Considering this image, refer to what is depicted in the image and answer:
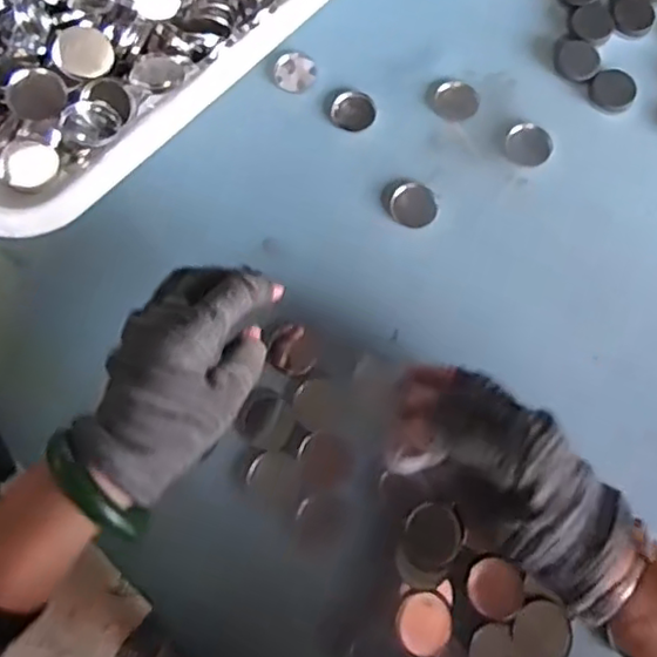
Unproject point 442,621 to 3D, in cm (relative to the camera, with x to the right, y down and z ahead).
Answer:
(7.2, 16.3, 46.4)

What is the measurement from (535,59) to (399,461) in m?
0.32

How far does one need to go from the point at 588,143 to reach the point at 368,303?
203mm

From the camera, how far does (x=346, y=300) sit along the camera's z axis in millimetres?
507

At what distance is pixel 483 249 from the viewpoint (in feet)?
1.64

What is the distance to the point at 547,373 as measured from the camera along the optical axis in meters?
0.49

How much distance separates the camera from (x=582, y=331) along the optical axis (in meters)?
0.49

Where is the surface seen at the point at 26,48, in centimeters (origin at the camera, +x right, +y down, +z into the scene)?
(-19.5, -18.7, 44.6)

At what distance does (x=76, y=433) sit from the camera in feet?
1.34

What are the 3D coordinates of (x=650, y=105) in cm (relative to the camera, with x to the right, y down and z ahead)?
(24.8, -17.3, 49.4)

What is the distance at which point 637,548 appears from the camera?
0.38 meters

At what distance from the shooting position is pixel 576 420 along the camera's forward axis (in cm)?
48.6

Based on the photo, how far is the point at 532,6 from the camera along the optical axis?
515 millimetres

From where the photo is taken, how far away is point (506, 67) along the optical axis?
1.680 ft

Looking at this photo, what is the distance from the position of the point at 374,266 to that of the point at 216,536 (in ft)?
0.66
